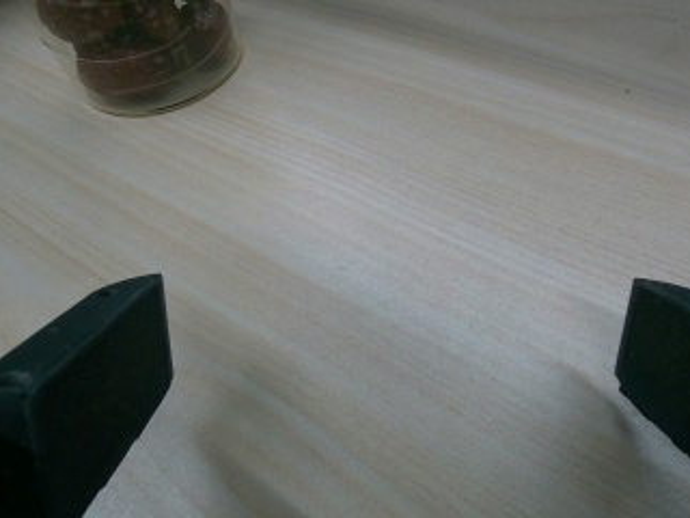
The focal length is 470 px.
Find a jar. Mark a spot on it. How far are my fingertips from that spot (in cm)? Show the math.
Where the fingertips would meet: at (387, 285), depth: about 11.2 cm
Jar: at (147, 50), depth: about 14.9 cm
Ahead = object depth - fingertip depth = 14.9 - 11.2 = 3.7 cm
Right of the fingertips: about -7.4 cm
Down from the fingertips: about -7.3 cm
Distance = sqrt(ahead^2 + right^2 + down^2) = sqrt(3.7^2 + (-7.4)^2 + (-7.3)^2) = 11.0 cm
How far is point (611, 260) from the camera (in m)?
0.118
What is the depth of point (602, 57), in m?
0.164
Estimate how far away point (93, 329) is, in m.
0.064
